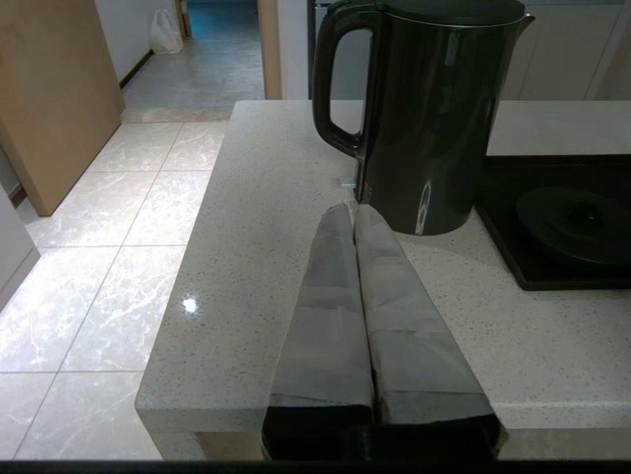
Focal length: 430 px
The distance separating pixel (273, 52) and the kettle at pixel (430, 118) is roughly 227.1 cm.
The camera is separated from pixel (51, 292) by 160.5 cm.
In the real scene, pixel (219, 340) and pixel (456, 255) are separated by 26.0 cm, point to point.
Comparing the kettle at pixel (430, 118) with pixel (498, 220), the object at greater depth is pixel (498, 220).
Judging by eye, pixel (490, 292) is 41.5 cm from the camera.
The depth gap between pixel (219, 340) and the farther pixel (273, 52) is 206.9 cm.
